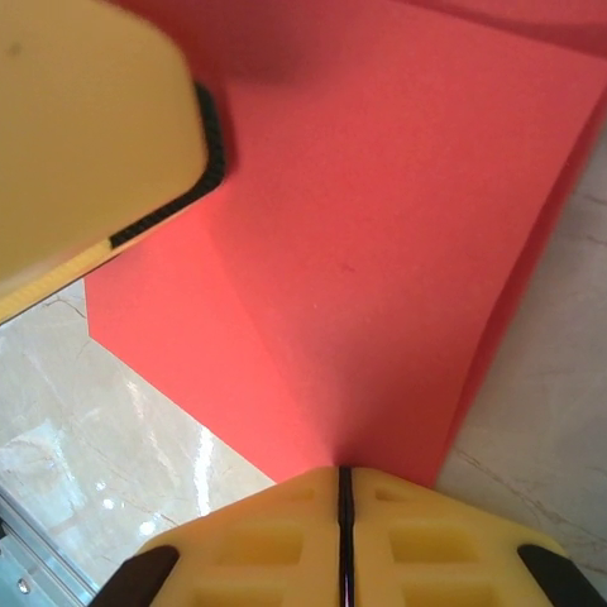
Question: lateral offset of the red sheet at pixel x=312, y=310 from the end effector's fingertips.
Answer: 0.6 cm to the left

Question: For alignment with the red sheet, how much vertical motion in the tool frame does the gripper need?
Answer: 3.7 cm up

